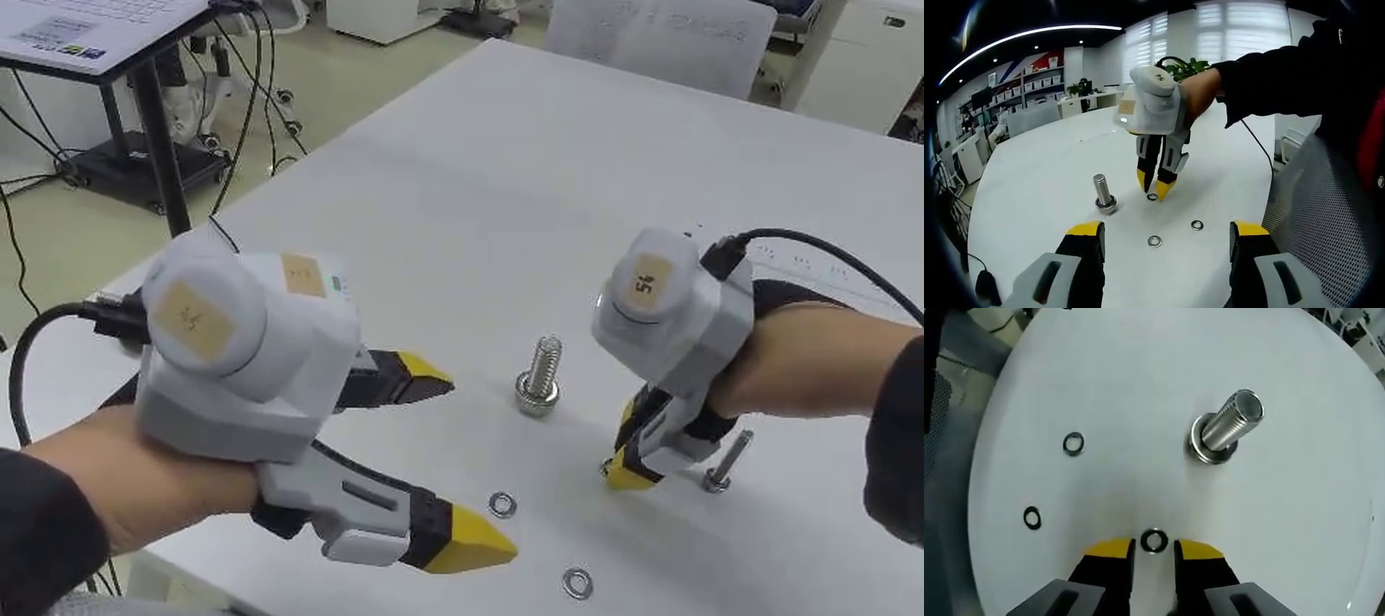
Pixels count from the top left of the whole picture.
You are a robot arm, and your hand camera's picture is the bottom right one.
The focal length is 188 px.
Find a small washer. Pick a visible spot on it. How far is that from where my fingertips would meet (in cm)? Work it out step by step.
Where the fingertips would meet: pixel (1152, 544), depth ≈ 12.5 cm
Small washer: pixel (1155, 540), depth ≈ 12.3 cm
Forward = object depth - fingertip depth = 12.3 - 12.5 = -0.2 cm
Right of the fingertips ≈ 0.2 cm
Down from the fingertips ≈ -0.5 cm
Straight-line distance = √(forward² + right² + down²) = √((-0.2)² + 0.2² + (-0.5)²) = 0.6 cm
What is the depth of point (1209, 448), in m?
0.118
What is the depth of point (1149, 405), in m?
0.144
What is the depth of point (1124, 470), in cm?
13.3
